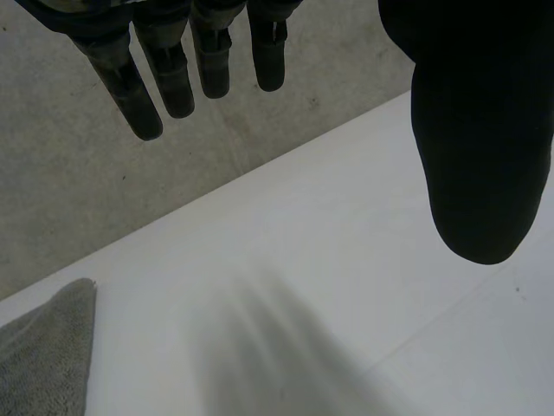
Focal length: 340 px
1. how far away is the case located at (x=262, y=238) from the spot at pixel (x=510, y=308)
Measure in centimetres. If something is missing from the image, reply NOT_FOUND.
NOT_FOUND
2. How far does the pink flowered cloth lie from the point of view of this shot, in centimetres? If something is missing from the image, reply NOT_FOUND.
NOT_FOUND
3. Between the spot at pixel (x=254, y=256) and the spot at pixel (x=326, y=186), which is at greater depth?
The spot at pixel (x=326, y=186).
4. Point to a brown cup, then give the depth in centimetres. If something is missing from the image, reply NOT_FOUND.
NOT_FOUND
5. Please tell me the depth of the grey cloth as seen from the camera. Measure in centimetres. If something is missing from the image, reply NOT_FOUND.
34.6 centimeters.
6. The spot at pixel (x=138, y=266) is how far from the camera, in centimetres?
49.1 centimeters.
